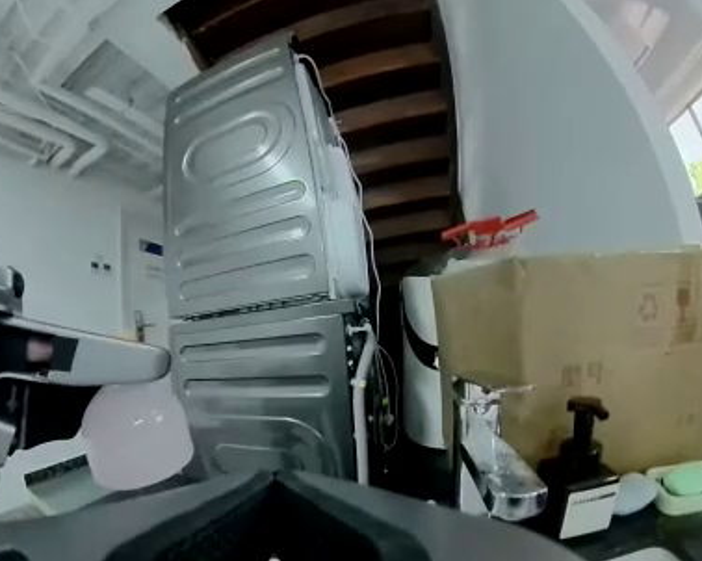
camera to point <156, 233> distance pls
Answer in a sentence. Answer: I'd say 2.29 m.
Which of the two, point <441, 470> or the bottle near <138, 435>, is further from the camera? Answer in a sentence. Answer: That's point <441, 470>.
The bottle near <138, 435> is how far from point <283, 188>? Answer in a sentence. Answer: I'd say 0.62 m.
How far from the camera would you say point <121, 288> is? Tell me briefly. Answer: Approximately 1.80 m.
I'm wondering how far point <376, 151> is from point <158, 95>. Tell me briefly. Answer: About 1.51 m apart.
Out of point <376, 151> and point <476, 272>, which one is the farther away? Answer in a sentence. Answer: I'd go with point <376, 151>.
depth from camera for point <158, 95>
Answer in a sentence. Answer: It's roughly 1.51 m from the lens.
